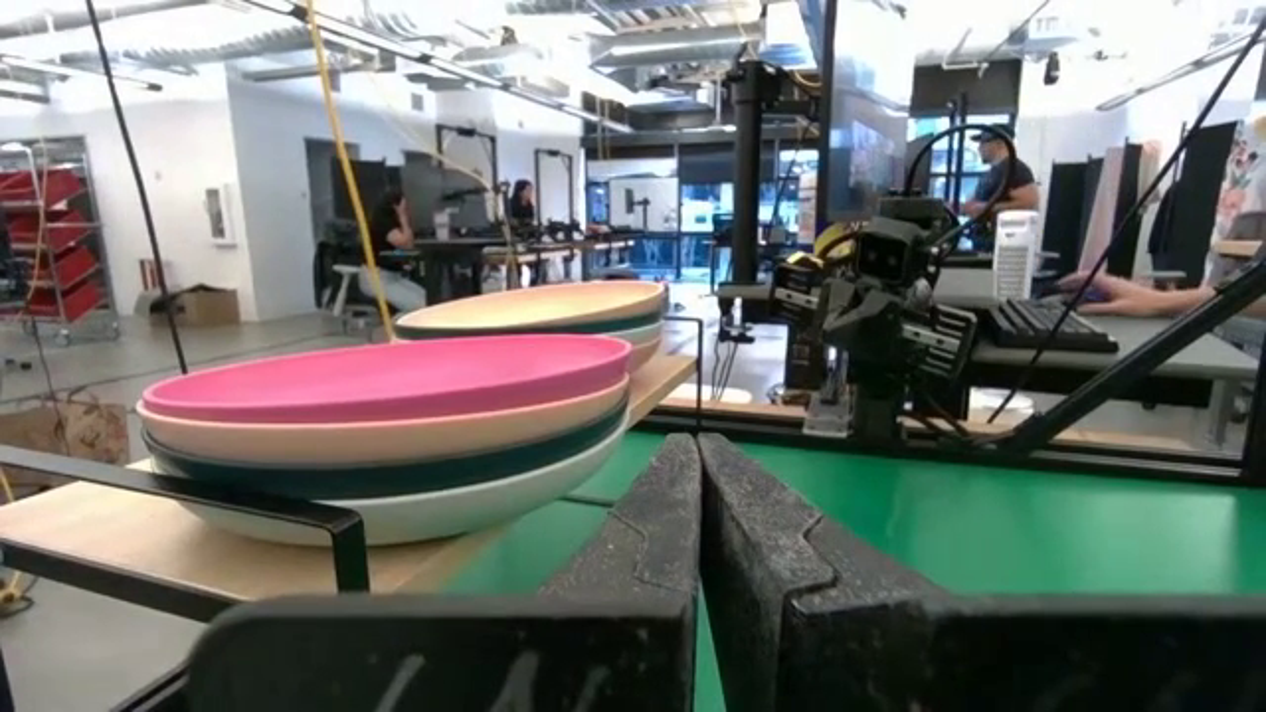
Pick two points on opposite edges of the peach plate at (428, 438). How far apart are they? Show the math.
Actual span: about 16.2 cm
Edges: (154, 438), (603, 415)
Span in the image = sqrt((603 - 154)^2 + (438 - 415)^2) = 450 px
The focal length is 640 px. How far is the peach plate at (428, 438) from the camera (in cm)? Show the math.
Distance = focal length * actual span / span in the image = 640 * 16.2 / 450 = 23.0 cm
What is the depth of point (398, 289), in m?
4.548
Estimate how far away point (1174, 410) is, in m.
0.940
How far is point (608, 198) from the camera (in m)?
5.353
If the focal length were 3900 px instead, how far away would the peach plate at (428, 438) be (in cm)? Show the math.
Distance = focal length * actual span / span in the image = 3900 * 16.2 / 450 = 140.4 cm
